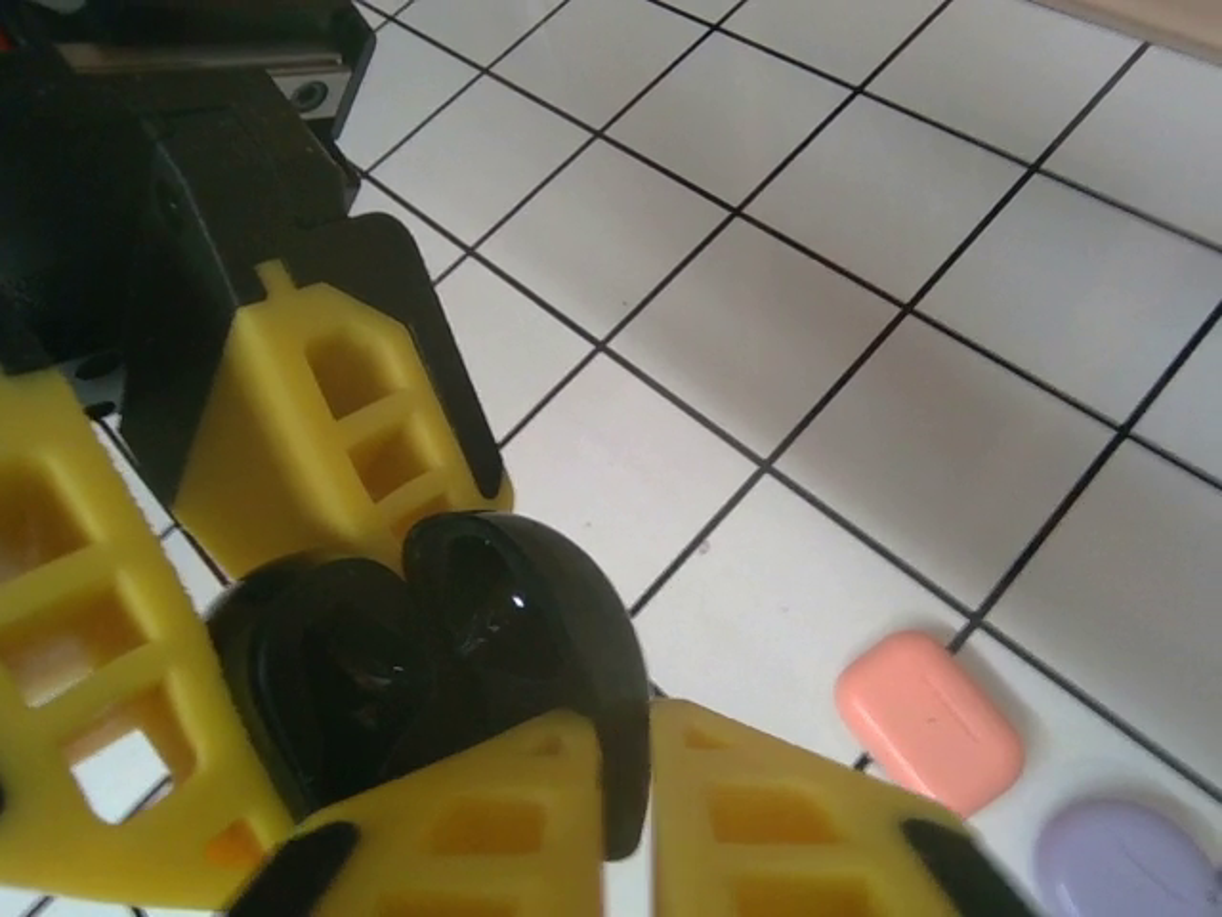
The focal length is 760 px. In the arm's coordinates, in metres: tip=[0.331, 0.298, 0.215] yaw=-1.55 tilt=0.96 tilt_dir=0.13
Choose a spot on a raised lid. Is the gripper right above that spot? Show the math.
Raised lid: pixel (564, 633)
Going straight down, the gripper lands at: (718, 822)
Gap right in the picture ~ -0.003 m
Gap up in the picture ~ 0.009 m
Picture right, in the arm's axes = (cos(yaw), sin(yaw)) = (cos(-1.55), sin(-1.55)) = (0.021, -1.000)
Picture up, in the arm's axes = (-sin(yaw), cos(yaw)) = (1.000, 0.021)
Move = gap right * picture right + gap up * picture up = -0.003 * (0.021, -1.000) + 0.009 * (1.000, 0.021) = (0.009, 0.003) m
New position = tip + move = (0.331, 0.298) + (0.009, 0.003) = (0.340, 0.301) m
Distance to move = sqrt(0.009**2 + 0.003**2) = 0.009 m
Lined up (within 0.02 m)? 0.009 < 0.02, so yes
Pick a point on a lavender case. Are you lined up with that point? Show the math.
Lavender case: pixel (1127, 862)
Going straight down, the gripper lands at: (718, 822)
Gap right in the picture ~ 0.123 m
Gap up in the picture ~ -0.015 m
Picture right, in the arm's axes = (cos(yaw), sin(yaw)) = (cos(-1.55), sin(-1.55)) = (0.021, -1.000)
Picture up, in the arm's axes = (-sin(yaw), cos(yaw)) = (1.000, 0.021)
Move = gap right * picture right + gap up * picture up = 0.123 * (0.021, -1.000) + (-0.015) * (1.000, 0.021) = (-0.012, -0.123) m
New position = tip + move = (0.331, 0.298) + (-0.012, -0.123) = (0.319, 0.175) m
Distance to move = sqrt((-0.012)**2 + (-0.123)**2) = 0.124 m
Lined up (within 0.02 m)? 0.124 >= 0.02, so no
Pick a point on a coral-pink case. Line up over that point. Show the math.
Coral-pink case: pixel (934, 719)
Going straight down, the gripper lands at: (718, 822)
Gap right in the picture ~ 0.076 m
Gap up in the picture ~ 0.028 m
Picture right, in the arm's axes = (cos(yaw), sin(yaw)) = (cos(-1.55), sin(-1.55)) = (0.021, -1.000)
Picture up, in the arm's axes = (-sin(yaw), cos(yaw)) = (1.000, 0.021)
Move = gap right * picture right + gap up * picture up = 0.076 * (0.021, -1.000) + 0.028 * (1.000, 0.021) = (0.030, -0.075) m
New position = tip + move = (0.331, 0.298) + (0.030, -0.075) = (0.361, 0.223) m
Distance to move = sqrt(0.030**2 + (-0.075)**2) = 0.081 m
Lined up before the move (within 0.02 m)? 0.081 >= 0.02, so no
